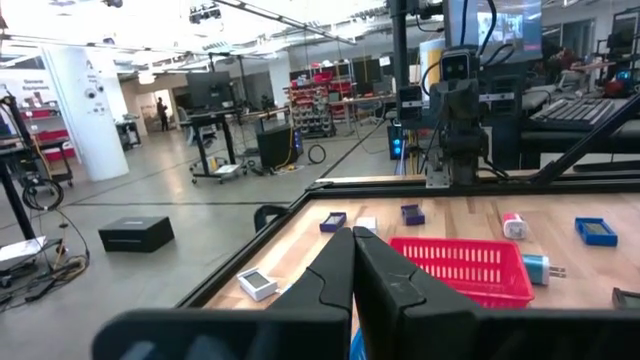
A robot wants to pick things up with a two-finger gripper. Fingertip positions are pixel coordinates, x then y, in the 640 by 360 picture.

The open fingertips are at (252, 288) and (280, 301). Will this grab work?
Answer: No

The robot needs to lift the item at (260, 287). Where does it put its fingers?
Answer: [[233, 303], [283, 276]]

